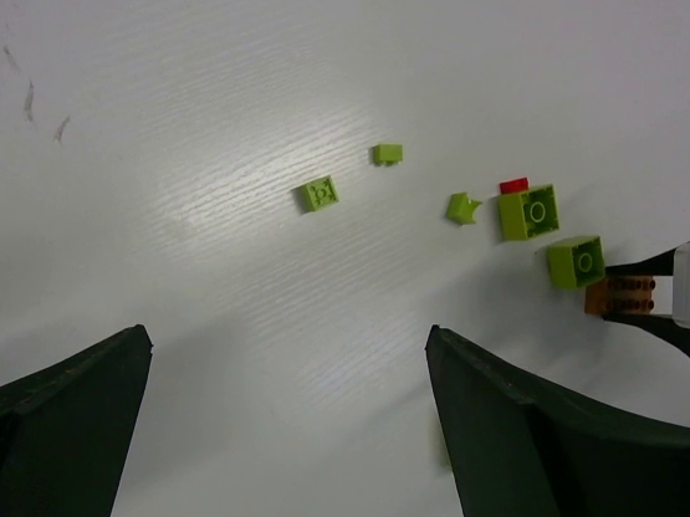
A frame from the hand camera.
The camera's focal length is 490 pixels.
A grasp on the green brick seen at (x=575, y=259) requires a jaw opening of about 1.5 inches.
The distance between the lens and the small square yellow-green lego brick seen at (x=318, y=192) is 10.7 inches.
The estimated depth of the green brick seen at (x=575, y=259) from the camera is 13.5 inches.
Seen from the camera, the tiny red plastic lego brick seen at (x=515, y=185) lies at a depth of 13.1 inches.
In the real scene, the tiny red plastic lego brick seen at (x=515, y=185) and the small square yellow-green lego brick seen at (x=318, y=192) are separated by 5.9 inches, point to point.
